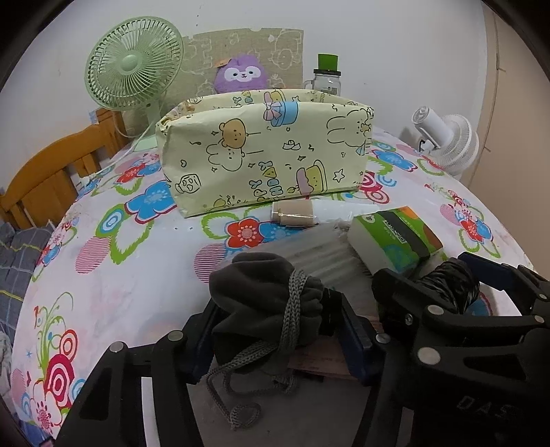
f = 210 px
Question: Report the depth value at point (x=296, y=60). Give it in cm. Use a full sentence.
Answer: Point (x=296, y=60) has a depth from the camera of 45.8 cm.

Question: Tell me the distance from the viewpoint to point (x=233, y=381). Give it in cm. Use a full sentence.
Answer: Point (x=233, y=381) appears at a camera distance of 9.9 cm.

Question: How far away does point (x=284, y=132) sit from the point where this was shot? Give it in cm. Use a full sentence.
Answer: The estimated depth of point (x=284, y=132) from the camera is 15.6 cm.

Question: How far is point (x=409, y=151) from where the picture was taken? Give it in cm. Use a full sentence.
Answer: The camera sees point (x=409, y=151) at a depth of 35.3 cm.

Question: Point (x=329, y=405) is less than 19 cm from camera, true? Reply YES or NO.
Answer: YES

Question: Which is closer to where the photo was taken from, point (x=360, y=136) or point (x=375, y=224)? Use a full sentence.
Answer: Measured from the camera, the closer of point (x=360, y=136) and point (x=375, y=224) is point (x=375, y=224).

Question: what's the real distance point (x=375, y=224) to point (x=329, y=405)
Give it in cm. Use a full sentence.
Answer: The distance of point (x=375, y=224) from point (x=329, y=405) is about 12.2 cm.

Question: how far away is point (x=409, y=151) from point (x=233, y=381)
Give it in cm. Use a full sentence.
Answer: The straight-line distance between point (x=233, y=381) and point (x=409, y=151) is 47.7 cm.

